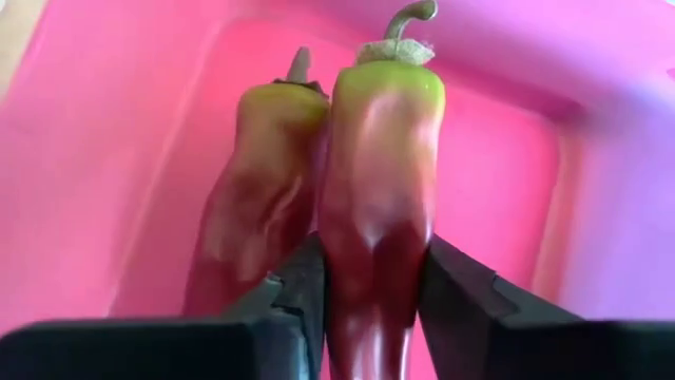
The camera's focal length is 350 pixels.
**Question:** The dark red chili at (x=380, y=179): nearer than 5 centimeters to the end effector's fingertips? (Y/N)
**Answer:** Y

